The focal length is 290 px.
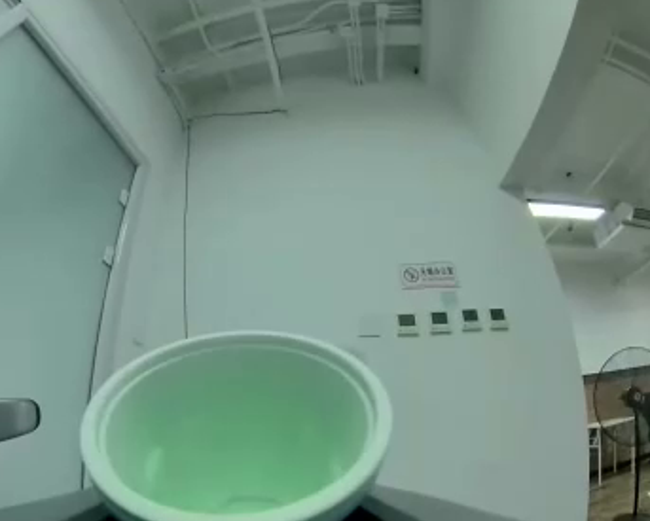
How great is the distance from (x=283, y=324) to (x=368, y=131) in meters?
1.322

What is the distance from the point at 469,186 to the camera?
1.607 meters

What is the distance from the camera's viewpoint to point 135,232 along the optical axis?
3.913 ft

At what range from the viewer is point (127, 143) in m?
1.235

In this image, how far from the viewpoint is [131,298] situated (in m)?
1.067

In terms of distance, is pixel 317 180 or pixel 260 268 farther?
pixel 317 180

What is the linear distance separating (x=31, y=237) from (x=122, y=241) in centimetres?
44.3

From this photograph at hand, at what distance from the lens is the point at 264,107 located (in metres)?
2.006

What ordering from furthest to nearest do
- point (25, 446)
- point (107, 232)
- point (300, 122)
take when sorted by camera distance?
point (300, 122) > point (107, 232) > point (25, 446)

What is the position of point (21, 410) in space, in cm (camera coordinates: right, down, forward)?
(-18.1, 8.2, 9.3)

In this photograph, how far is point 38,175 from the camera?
717mm

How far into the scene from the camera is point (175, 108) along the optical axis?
1.844 meters

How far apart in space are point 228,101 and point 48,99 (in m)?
1.447

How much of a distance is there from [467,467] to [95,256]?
1.707 metres

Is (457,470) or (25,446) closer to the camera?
(25,446)

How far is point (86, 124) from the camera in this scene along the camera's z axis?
0.994m

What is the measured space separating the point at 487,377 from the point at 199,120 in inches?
92.32

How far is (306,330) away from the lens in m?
1.167

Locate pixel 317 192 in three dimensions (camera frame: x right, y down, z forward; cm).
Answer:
(-3.3, -35.8, 155.8)

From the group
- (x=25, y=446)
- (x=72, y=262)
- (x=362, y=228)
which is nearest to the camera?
(x=25, y=446)

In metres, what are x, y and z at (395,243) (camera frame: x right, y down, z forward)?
(0.325, -0.083, 1.396)

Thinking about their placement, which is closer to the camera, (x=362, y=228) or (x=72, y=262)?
(x=72, y=262)

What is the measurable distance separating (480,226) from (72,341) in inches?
73.67
